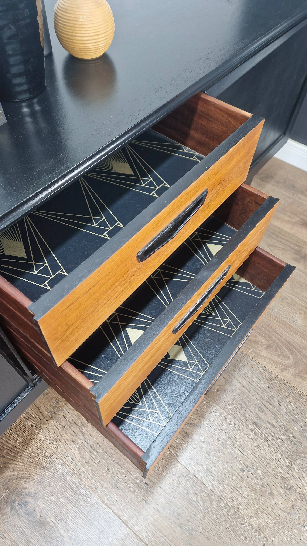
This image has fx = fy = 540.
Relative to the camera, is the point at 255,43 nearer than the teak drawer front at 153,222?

No.

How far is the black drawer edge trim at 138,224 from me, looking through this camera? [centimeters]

Roughly 75.4 cm.

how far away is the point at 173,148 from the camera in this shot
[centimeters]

Roughly 108.4 cm.

